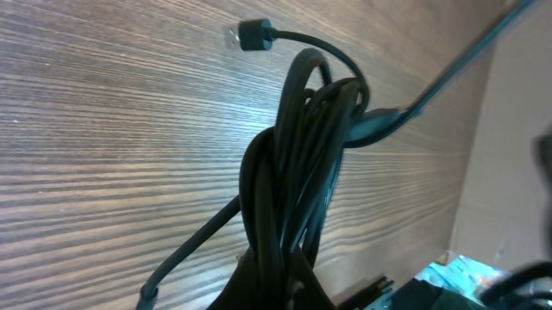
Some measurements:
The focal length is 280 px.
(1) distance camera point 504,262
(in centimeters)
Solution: 68.5cm.
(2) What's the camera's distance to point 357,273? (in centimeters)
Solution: 42.5cm.
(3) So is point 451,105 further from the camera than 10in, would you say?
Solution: Yep.
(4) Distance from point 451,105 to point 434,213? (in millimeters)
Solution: 239mm.
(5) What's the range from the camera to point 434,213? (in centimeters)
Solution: 61.7cm.
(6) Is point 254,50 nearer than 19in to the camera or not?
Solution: Yep.
